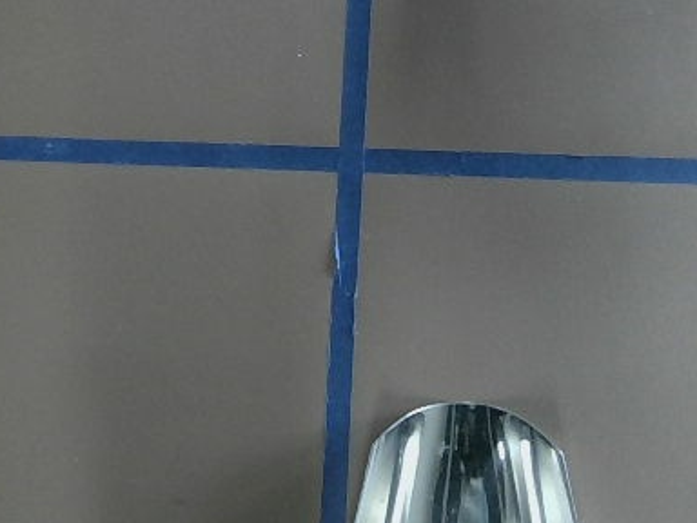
Input: What is the distance between the camera and the spot at (480,229)?
Output: approx. 32.8 cm
Input: How far back from the lens is the spot at (422,266)?
Output: approx. 33.0 cm
Input: Please estimate how far the spot at (28,478) lies from the spot at (155,255).
Output: approx. 10.3 cm
Input: From where this photo was taken, how far away is the spot at (314,278)?
Output: approx. 33.4 cm
Input: What depth does the camera see the spot at (28,478) at?
Output: approx. 34.2 cm
Input: how far away is the spot at (659,129) from the camera in this shot
Output: approx. 32.3 cm
Input: At what distance from the camera does the spot at (155,255) appear?
Output: approx. 34.1 cm
